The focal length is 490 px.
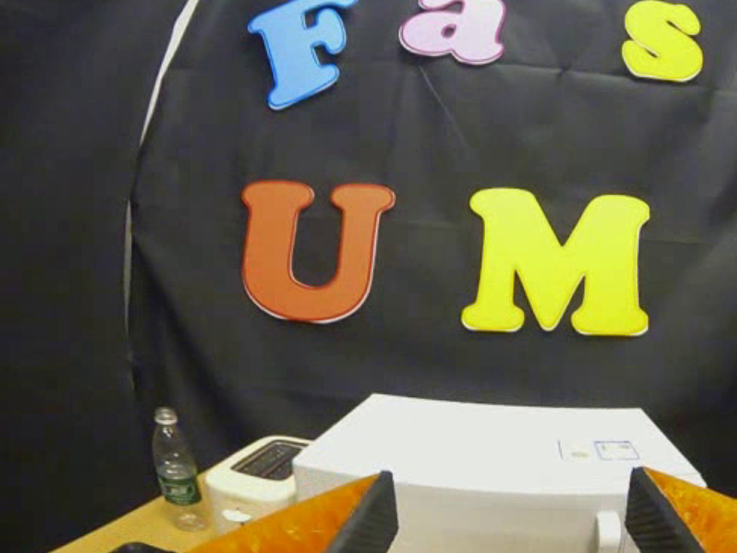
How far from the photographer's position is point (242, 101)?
3.165 ft

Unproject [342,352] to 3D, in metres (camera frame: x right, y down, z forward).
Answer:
(-0.053, 0.157, 0.880)

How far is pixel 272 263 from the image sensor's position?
917mm

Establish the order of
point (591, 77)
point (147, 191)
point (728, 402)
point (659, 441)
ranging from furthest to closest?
1. point (147, 191)
2. point (591, 77)
3. point (728, 402)
4. point (659, 441)

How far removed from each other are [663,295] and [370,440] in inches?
23.96

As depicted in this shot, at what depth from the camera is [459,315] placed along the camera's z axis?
84.8cm

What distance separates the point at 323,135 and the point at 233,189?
21.9cm

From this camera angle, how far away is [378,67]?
0.92 metres

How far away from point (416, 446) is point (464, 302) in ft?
1.35

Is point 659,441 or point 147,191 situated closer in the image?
point 659,441

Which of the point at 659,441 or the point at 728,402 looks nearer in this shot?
the point at 659,441

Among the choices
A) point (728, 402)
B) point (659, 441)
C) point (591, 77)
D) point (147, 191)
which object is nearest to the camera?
point (659, 441)

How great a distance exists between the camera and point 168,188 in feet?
3.10

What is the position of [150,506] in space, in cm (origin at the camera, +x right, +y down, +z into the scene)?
(-38.8, 40.4, 64.2)

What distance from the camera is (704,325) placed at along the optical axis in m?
0.70

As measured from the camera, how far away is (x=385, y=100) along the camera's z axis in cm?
90.9

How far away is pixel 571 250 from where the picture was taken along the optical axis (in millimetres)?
807

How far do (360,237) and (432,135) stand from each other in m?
0.26

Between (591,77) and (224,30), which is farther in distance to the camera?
(224,30)

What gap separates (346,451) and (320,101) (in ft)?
2.50

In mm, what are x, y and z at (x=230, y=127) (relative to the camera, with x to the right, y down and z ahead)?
(-312, -343, 958)

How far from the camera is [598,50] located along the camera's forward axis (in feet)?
2.65

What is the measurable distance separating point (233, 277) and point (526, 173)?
60.5 cm
